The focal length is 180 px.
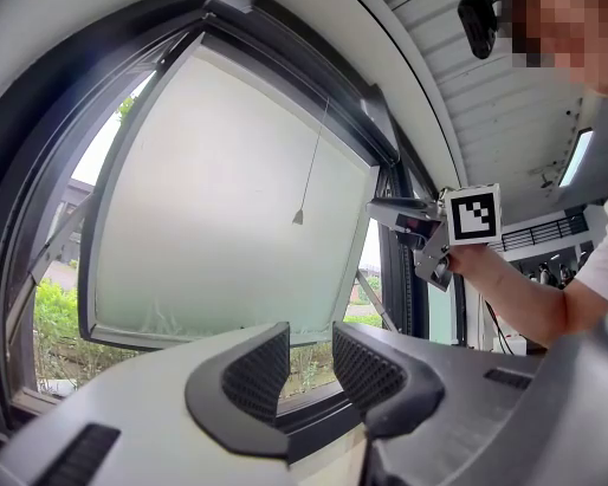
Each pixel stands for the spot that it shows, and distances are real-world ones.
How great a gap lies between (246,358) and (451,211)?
0.793ft

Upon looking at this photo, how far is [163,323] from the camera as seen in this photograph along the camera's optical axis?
358mm

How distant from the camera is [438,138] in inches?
47.68

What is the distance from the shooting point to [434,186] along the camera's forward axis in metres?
1.84

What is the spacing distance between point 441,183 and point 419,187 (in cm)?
56.2

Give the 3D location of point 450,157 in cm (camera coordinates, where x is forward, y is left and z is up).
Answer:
(138.1, -147.5, 85.9)

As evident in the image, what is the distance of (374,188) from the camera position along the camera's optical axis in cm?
69.4

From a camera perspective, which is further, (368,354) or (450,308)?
(450,308)

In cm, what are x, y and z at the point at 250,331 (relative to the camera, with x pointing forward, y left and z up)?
(9.6, 3.1, -5.1)

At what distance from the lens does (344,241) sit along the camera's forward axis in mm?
695

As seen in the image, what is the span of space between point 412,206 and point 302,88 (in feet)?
1.48

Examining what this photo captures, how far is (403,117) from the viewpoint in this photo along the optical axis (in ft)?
3.62

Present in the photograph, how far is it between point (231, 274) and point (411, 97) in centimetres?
154.6

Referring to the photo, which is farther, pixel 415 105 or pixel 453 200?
pixel 415 105

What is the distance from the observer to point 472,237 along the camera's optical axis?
0.533ft

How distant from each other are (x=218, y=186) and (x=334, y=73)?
3.347 ft

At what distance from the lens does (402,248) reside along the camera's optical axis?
56.3cm

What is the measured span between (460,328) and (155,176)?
101.67 inches

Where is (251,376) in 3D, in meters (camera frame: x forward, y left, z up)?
(0.073, 0.025, -0.064)

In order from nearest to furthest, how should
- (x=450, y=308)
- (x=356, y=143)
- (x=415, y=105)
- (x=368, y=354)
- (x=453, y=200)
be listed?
(x=368, y=354), (x=453, y=200), (x=356, y=143), (x=415, y=105), (x=450, y=308)

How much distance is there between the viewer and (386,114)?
30.74 inches

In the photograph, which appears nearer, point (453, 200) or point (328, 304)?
point (453, 200)

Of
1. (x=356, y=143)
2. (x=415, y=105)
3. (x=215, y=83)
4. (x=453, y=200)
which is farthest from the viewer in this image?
(x=415, y=105)
